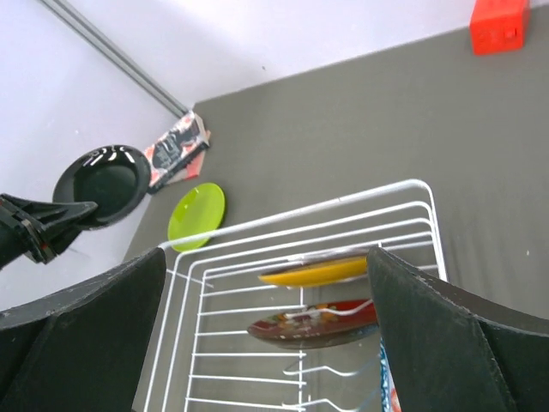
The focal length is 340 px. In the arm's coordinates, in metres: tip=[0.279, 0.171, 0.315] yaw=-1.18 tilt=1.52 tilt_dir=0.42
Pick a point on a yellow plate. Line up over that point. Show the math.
Yellow plate: pixel (313, 274)
Spot straight below the gripper: (423, 370)
Gap right in the picture ~ -0.060 m
Gap up in the picture ~ 0.077 m
Picture right, in the arm's axes = (cos(yaw), sin(yaw)) = (cos(-1.18), sin(-1.18)) = (0.381, -0.925)
Picture up, in the arm's axes = (-sin(yaw), cos(yaw)) = (0.925, 0.381)
Move = gap right * picture right + gap up * picture up = -0.060 * (0.381, -0.925) + 0.077 * (0.925, 0.381) = (0.048, 0.085) m
Goal = tip + move = (0.279, 0.171) + (0.048, 0.085) = (0.327, 0.256) m
Length of the move = sqrt(0.048**2 + 0.085**2) = 0.098 m
Lined up before the move (within 0.02 m)? 0.098 >= 0.02, so no
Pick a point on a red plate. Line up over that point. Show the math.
Red plate: pixel (319, 330)
Spot straight below the gripper: (423, 370)
Gap right in the picture ~ -0.056 m
Gap up in the picture ~ 0.019 m
Picture right, in the arm's axes = (cos(yaw), sin(yaw)) = (cos(-1.18), sin(-1.18)) = (0.381, -0.925)
Picture up, in the arm's axes = (-sin(yaw), cos(yaw)) = (0.925, 0.381)
Move = gap right * picture right + gap up * picture up = -0.056 * (0.381, -0.925) + 0.019 * (0.925, 0.381) = (-0.004, 0.059) m
Goal = tip + move = (0.279, 0.171) + (-0.004, 0.059) = (0.275, 0.230) m
Length of the move = sqrt((-0.004)**2 + 0.059**2) = 0.059 m
Lined up before the move (within 0.02 m)? 0.059 >= 0.02, so no
